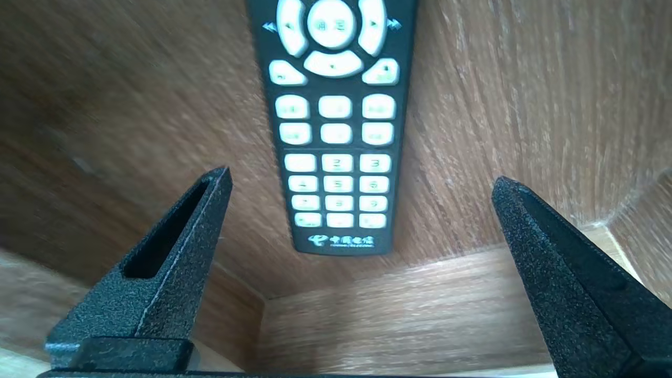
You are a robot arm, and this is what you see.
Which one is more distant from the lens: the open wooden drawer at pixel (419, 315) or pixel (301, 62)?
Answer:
open wooden drawer at pixel (419, 315)
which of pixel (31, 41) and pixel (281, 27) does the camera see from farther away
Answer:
pixel (31, 41)
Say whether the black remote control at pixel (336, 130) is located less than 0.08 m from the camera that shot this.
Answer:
no
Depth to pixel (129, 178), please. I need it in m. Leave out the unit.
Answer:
0.170
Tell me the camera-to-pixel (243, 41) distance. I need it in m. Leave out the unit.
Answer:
0.124
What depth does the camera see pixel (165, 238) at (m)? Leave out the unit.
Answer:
0.084
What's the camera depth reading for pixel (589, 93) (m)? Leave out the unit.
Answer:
0.136
